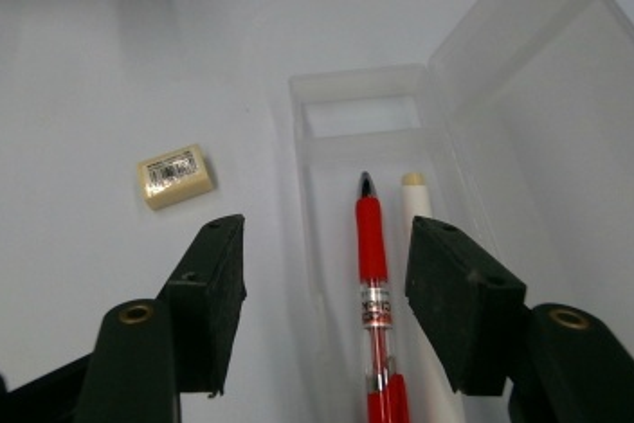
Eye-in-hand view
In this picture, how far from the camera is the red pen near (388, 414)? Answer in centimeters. Approximately 13.8 cm
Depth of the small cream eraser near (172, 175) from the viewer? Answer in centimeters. Approximately 18.9 cm
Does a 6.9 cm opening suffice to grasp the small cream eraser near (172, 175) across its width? Yes
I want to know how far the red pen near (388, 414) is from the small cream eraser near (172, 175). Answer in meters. Approximately 0.138 m
